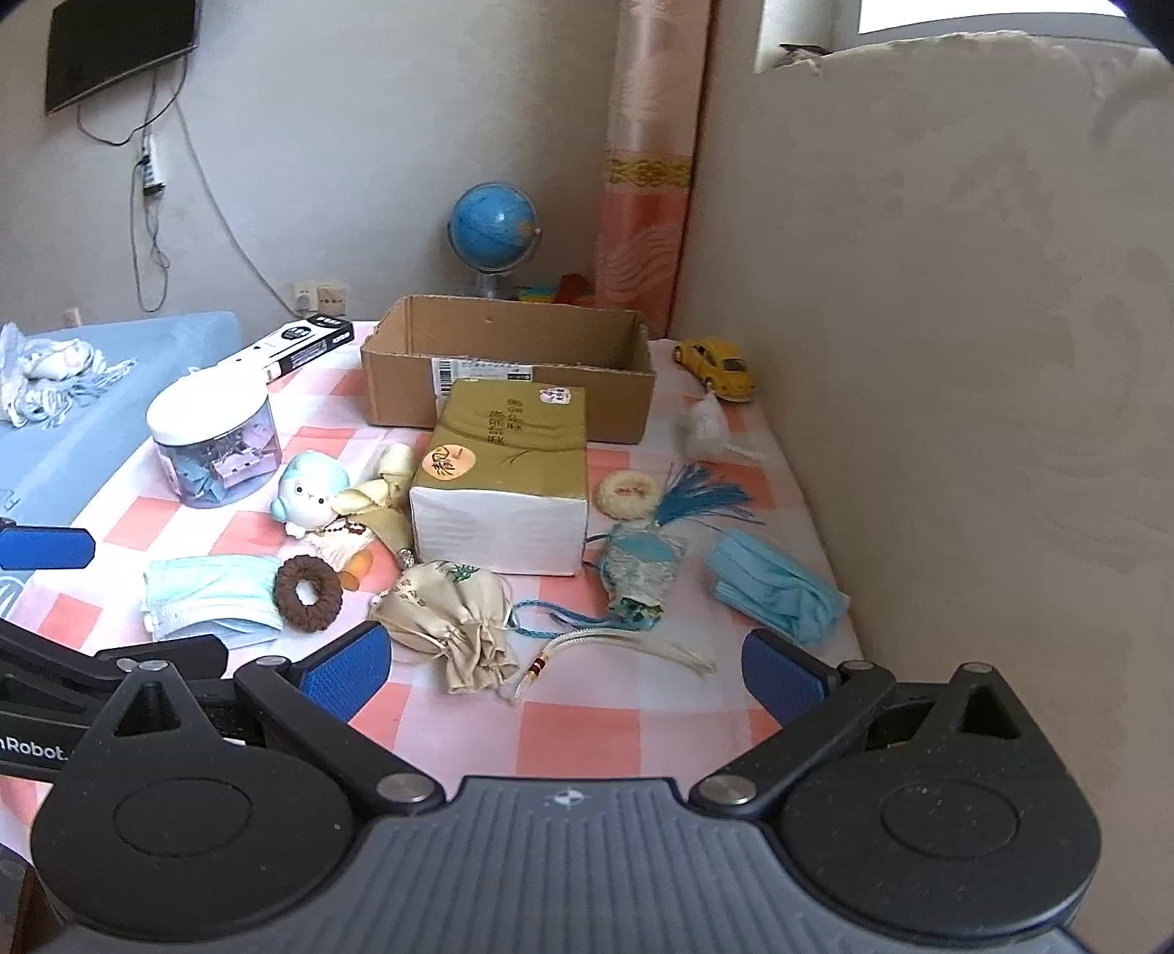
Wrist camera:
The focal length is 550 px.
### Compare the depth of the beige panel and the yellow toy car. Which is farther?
the yellow toy car

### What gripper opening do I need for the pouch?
5.4 cm

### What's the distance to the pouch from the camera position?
25.4 cm

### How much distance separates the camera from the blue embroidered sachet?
29.2 cm

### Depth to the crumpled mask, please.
28.7 cm

